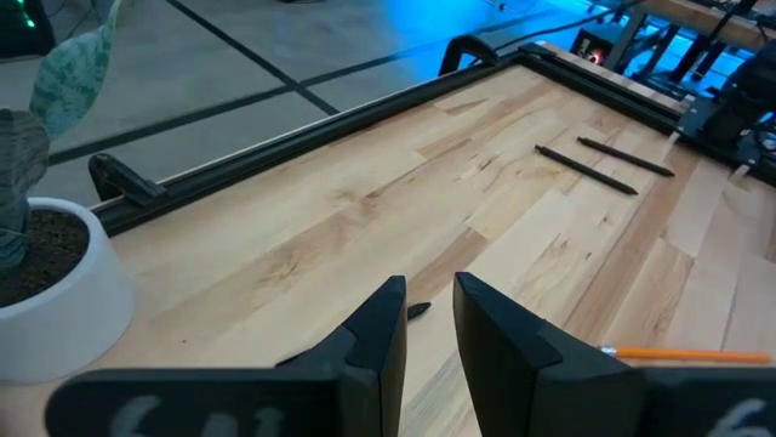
**how far to the orange pencil from the fingertips
(in inches) A rough figure will do.**
Right now, the orange pencil is 12in from the gripper tips.

